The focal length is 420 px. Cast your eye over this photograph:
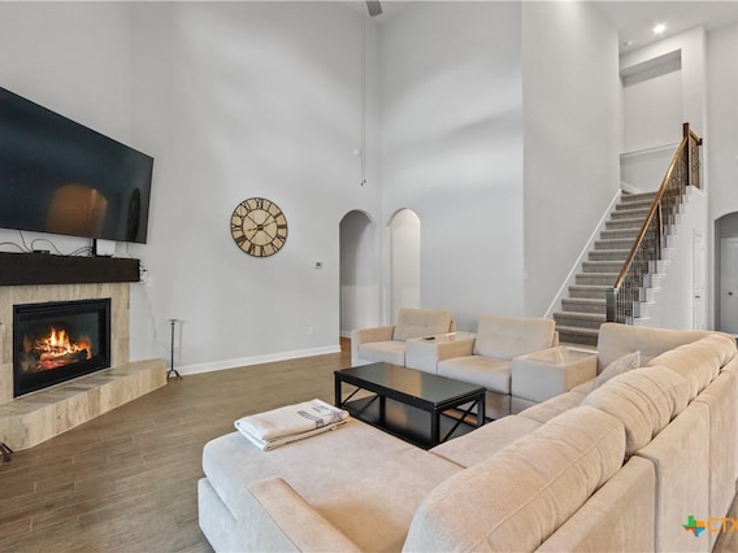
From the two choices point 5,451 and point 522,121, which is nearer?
point 5,451

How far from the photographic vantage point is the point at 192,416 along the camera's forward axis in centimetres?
373

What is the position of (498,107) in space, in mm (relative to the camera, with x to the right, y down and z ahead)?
(1776, -2322, 5649)

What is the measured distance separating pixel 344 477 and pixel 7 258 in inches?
129

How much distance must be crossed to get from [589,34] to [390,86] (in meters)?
3.40

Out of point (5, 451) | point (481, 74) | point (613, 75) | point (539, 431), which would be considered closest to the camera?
point (539, 431)

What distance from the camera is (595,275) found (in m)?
6.16

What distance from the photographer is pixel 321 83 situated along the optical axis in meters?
6.54

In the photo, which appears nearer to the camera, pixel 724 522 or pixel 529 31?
pixel 724 522

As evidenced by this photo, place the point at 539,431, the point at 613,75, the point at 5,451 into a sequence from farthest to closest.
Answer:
the point at 613,75 → the point at 5,451 → the point at 539,431

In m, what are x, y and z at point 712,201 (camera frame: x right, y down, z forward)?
(6.43, -1.40, 7.62)

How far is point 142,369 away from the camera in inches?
173

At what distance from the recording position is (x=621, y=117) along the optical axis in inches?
362

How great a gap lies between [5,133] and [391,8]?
597 cm

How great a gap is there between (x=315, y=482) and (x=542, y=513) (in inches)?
37.1

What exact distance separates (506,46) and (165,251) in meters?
5.17

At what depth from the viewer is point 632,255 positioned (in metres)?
4.82

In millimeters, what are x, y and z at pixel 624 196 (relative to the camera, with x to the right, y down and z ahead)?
(4724, -1475, 7566)

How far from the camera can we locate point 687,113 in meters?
7.75

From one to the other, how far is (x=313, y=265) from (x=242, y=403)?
2784mm

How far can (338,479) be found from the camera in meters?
1.61

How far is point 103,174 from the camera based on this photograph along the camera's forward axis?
13.6 feet

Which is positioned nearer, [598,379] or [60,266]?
[598,379]
